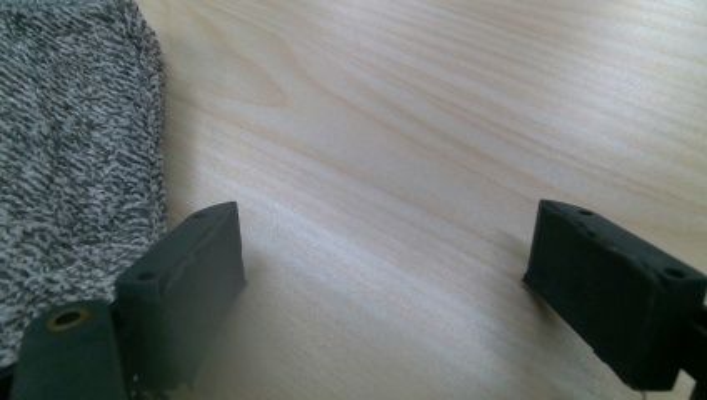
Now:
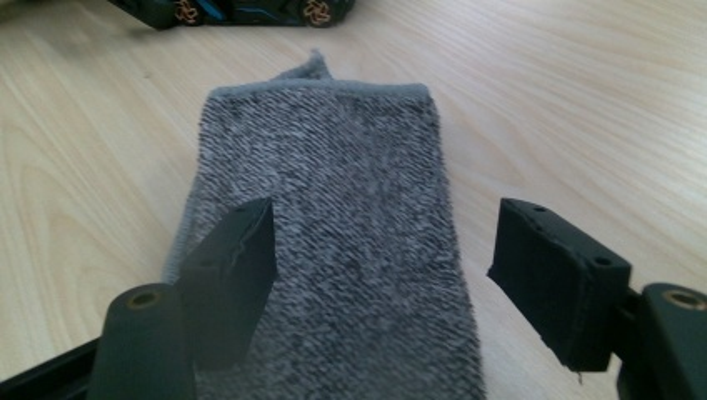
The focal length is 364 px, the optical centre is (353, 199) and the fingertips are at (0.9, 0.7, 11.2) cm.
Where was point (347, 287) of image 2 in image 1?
out of view
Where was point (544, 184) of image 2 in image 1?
[311, 100]
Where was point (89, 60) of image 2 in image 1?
out of view
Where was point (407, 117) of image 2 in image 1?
[95, 31]
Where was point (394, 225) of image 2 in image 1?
[69, 174]
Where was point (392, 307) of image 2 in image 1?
[26, 286]
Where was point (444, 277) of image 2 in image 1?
[130, 230]
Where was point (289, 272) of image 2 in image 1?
out of view
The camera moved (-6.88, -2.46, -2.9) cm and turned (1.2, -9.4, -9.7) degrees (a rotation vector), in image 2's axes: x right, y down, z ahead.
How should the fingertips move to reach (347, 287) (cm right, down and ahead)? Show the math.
Match in image 1: out of view, so can't triangulate
Depth by eye ≈ 10.9 cm
Right of the camera = (x - centre x) * depth / focal length = (347 - 353) * 10.9 / 364 = -0.2 cm
Down from the camera = (y - centre y) * depth / focal length = (287 - 199) * 10.9 / 364 = 2.6 cm
Offset = (right, down, depth) - fingertips = (-0.2, 2.6, 10.9) - (0.9, 0.7, 11.2) = (-1.1, 1.9, -0.3) cm
Would closing now pinch that exact spot? maybe
